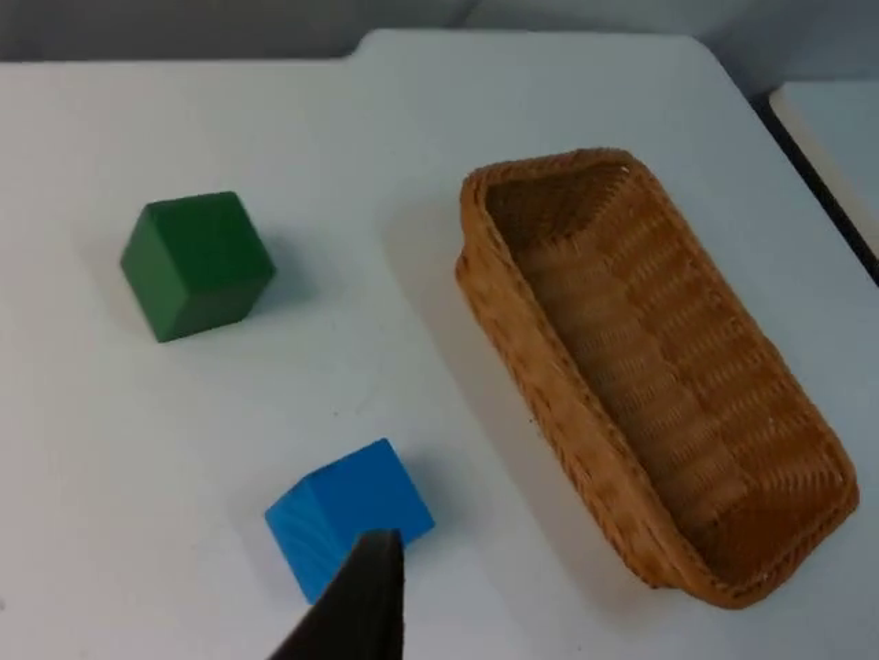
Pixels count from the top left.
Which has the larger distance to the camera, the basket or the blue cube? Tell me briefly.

The basket, by depth.

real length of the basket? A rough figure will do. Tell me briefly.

About 298 millimetres.

